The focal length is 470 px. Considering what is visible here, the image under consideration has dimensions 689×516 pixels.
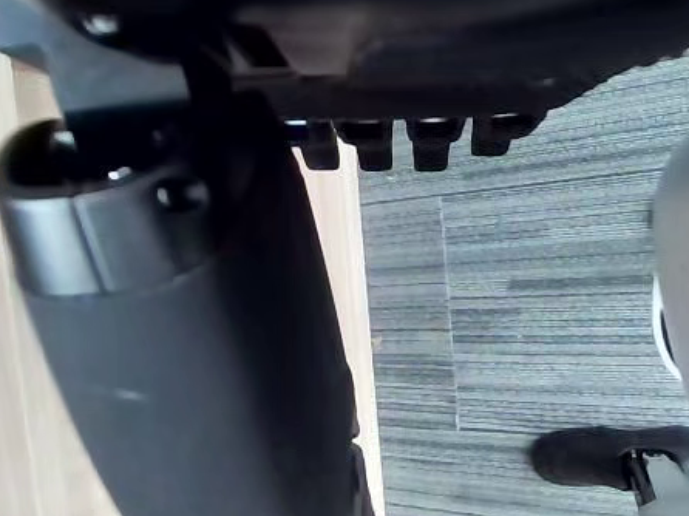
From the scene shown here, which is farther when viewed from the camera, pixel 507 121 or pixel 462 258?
pixel 462 258

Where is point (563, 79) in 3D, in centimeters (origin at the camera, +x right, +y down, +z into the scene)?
(2.9, -2.4, 5.9)

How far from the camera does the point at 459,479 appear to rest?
64.0 cm

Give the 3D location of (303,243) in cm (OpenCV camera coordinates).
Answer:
(-0.6, -0.2, 7.1)

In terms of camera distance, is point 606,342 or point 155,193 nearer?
point 155,193

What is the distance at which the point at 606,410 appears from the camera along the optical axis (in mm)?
548

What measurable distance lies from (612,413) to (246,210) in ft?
2.033

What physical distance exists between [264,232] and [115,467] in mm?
38

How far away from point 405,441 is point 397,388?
0.077 m

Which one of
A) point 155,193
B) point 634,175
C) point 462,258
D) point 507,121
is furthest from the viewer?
point 462,258

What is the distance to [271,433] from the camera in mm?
69

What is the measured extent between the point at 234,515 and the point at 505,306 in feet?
1.840

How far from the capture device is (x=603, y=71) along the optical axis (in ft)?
0.179

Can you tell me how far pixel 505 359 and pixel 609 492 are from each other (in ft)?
0.645

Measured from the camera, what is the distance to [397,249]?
645 millimetres

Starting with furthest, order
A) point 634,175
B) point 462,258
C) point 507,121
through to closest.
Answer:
point 462,258 → point 634,175 → point 507,121

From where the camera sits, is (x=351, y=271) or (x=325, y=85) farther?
(x=351, y=271)

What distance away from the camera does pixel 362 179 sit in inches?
25.88

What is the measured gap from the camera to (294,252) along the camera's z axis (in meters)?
0.068

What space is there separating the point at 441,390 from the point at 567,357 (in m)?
0.173

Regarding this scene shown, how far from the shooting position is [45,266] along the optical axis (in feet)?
0.176

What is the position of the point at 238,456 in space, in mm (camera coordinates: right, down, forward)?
(-15, 28, 68)

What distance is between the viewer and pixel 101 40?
5.3 cm
